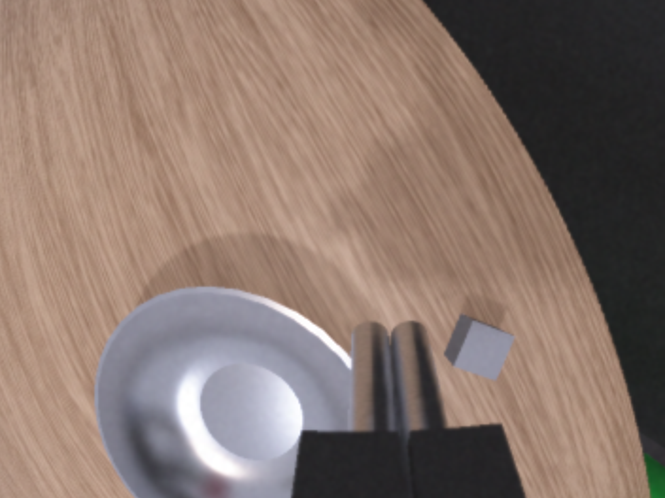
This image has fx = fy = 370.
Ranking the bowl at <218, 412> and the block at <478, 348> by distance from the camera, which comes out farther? The bowl.
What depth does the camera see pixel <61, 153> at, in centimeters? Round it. Approximately 25 cm.
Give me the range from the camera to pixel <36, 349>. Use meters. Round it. Approximately 0.25 m.
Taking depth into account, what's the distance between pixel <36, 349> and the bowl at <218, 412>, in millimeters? Approximately 193 mm.
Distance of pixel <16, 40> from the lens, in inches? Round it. Approximately 11 in.
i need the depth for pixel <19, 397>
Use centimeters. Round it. Approximately 25 cm.
